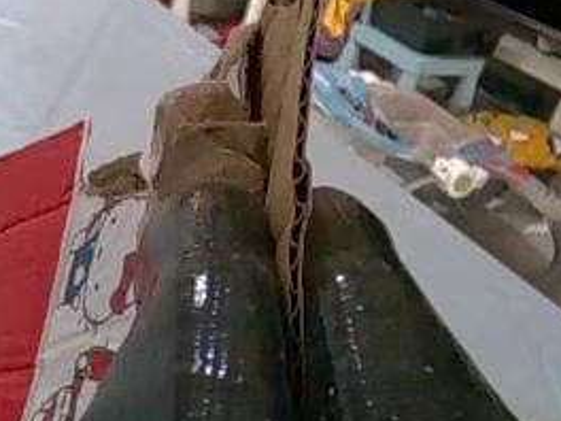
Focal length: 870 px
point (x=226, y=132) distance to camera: 0.11 m
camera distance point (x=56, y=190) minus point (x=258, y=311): 0.14 m
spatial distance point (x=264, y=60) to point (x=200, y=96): 0.01 m
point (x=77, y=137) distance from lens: 0.22 m
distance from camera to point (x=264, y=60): 0.12 m
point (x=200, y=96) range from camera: 0.12 m
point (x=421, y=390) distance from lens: 0.07 m
